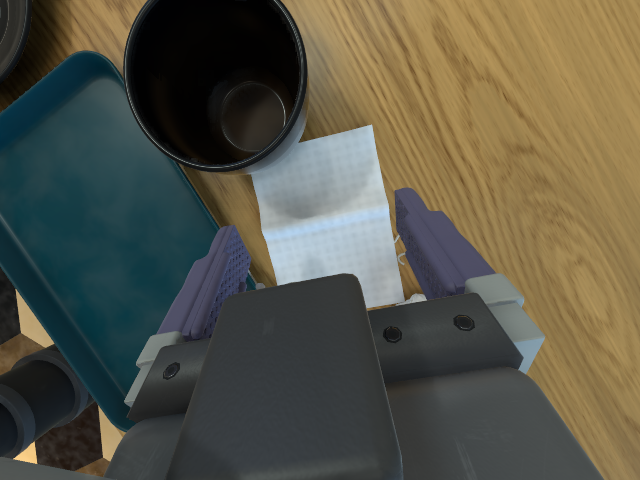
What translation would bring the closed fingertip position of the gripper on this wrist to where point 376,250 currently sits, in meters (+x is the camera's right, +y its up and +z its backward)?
(0.049, -0.017, -0.060)

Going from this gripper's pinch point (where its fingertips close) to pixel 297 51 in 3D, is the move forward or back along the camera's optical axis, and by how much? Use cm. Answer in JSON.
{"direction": "back", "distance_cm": 2.1}

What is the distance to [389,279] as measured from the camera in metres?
0.220

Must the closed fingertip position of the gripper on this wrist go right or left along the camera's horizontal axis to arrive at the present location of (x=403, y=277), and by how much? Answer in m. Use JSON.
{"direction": "right", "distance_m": 0.073}

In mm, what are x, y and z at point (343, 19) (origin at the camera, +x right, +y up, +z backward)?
(18, 172, -200)

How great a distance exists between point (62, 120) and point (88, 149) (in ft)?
0.107

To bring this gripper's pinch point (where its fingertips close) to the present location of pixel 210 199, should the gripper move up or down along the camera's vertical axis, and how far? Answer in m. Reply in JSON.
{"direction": "up", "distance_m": 0.027}

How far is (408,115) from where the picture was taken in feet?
0.672

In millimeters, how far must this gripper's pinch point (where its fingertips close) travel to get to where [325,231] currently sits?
59

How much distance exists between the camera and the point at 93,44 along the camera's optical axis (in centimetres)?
21.7

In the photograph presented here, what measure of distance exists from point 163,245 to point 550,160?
1.075 ft

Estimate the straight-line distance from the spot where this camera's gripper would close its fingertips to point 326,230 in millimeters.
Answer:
59

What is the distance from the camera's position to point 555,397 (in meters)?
0.222

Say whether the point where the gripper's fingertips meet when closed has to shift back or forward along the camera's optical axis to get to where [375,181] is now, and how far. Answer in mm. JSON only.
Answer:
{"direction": "forward", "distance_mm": 52}

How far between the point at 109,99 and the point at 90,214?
0.331ft

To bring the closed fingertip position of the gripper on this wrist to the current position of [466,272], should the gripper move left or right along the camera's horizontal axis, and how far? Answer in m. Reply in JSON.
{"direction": "right", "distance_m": 0.051}

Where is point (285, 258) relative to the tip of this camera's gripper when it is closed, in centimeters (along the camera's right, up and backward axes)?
(-2.8, -2.4, -6.6)

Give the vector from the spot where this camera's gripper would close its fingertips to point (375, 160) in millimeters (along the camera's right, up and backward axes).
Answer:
(47, 57, -51)

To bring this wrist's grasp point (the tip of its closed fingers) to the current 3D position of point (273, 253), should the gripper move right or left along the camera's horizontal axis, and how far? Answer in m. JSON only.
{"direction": "left", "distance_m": 0.039}

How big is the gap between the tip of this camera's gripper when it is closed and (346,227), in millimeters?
62
